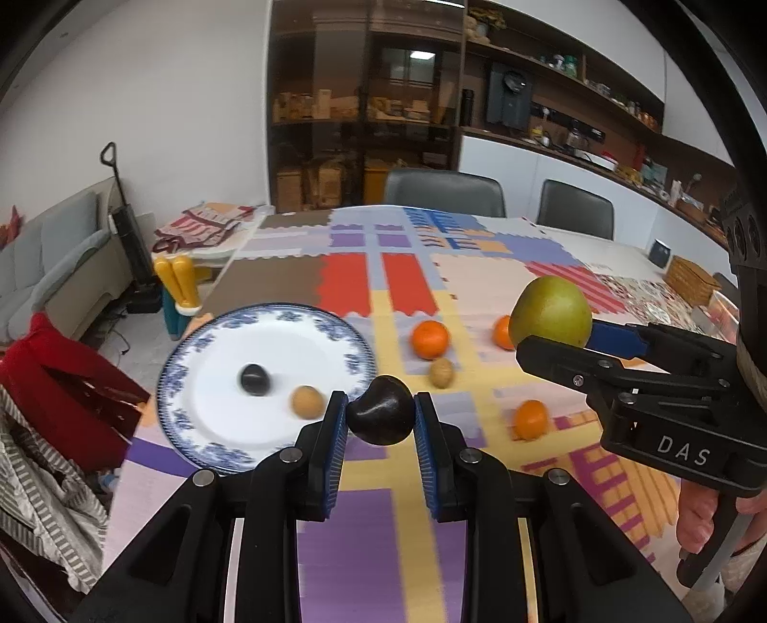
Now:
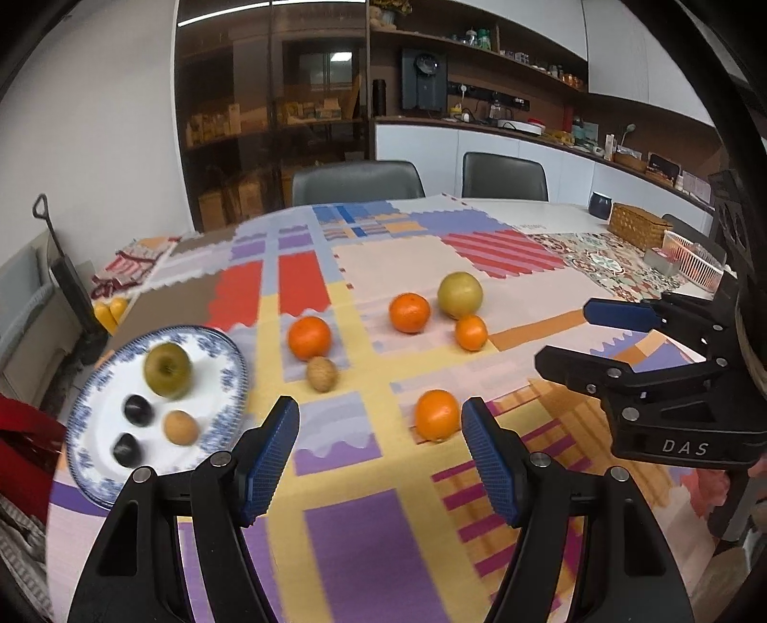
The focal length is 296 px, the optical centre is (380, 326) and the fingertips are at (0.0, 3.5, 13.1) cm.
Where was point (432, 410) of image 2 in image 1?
[530, 415]
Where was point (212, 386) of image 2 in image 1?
[336, 368]
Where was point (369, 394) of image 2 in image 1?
[477, 395]
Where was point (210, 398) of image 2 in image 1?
[335, 378]
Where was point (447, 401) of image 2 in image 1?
[542, 410]
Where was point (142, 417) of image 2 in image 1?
[259, 386]
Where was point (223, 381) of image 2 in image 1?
[348, 365]
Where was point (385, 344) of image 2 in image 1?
[488, 355]
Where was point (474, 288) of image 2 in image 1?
[578, 314]
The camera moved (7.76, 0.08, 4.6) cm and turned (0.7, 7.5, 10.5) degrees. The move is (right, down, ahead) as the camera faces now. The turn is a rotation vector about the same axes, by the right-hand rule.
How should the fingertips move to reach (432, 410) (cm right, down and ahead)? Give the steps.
In image 1: (530, 415)
Lens distortion: too large to triangulate
Depth by eye ≈ 18.9 cm
Right of the camera ≈ 3.5 cm
Down from the camera ≈ 5.6 cm
Offset = (right, down, depth) - fingertips = (3.5, 5.6, 18.9) - (0.0, 3.5, 13.1) = (3.5, 2.1, 5.8) cm
If I closed now, would that point be between the fingertips? no
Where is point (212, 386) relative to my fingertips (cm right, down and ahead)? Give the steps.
In image 1: (336, 368)
Lens distortion: too large to triangulate
Depth by eye ≈ 22.6 cm
Right of the camera ≈ -14.8 cm
Down from the camera ≈ 5.4 cm
Offset = (right, down, depth) - fingertips = (-14.8, 5.4, 22.6) - (0.0, 3.5, 13.1) = (-14.8, 1.9, 9.5) cm
If I closed now, would that point be between the fingertips? no
